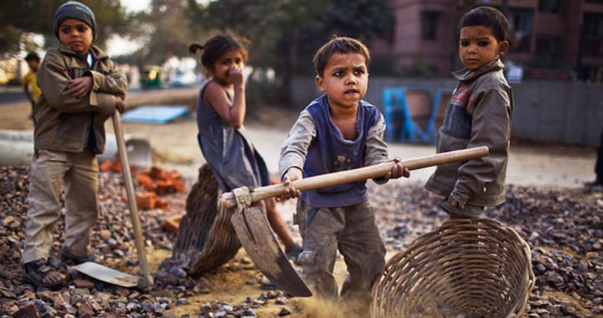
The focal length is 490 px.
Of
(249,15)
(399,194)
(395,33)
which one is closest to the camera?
(399,194)

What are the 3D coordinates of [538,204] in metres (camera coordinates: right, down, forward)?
(2.47, 0.47, 5.15)

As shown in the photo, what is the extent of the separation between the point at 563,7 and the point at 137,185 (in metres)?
12.2

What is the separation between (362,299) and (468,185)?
0.91 m

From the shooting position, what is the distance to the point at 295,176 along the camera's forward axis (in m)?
2.29

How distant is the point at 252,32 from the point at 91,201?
14349mm

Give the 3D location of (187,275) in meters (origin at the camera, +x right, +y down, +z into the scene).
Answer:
(-0.79, 0.81, 3.43)

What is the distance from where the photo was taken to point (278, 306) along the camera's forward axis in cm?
308

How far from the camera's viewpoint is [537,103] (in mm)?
11672

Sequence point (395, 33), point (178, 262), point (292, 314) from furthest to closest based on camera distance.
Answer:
point (395, 33) → point (178, 262) → point (292, 314)

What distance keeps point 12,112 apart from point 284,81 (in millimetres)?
10700

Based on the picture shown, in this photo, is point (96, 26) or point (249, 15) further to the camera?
point (249, 15)

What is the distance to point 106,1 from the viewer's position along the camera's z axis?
27.5 feet

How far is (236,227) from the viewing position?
2320 millimetres

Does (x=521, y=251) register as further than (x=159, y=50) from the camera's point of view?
No

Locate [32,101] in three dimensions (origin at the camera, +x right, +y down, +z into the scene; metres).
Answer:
(-4.73, -1.00, 8.67)

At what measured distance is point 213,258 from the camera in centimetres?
341

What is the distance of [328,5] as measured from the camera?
16.9 meters

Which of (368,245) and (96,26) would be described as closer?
(368,245)

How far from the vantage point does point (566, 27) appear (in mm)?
12977

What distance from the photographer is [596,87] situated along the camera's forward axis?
34.9 ft

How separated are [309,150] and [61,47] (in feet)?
5.88

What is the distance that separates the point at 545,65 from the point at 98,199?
11.2 metres
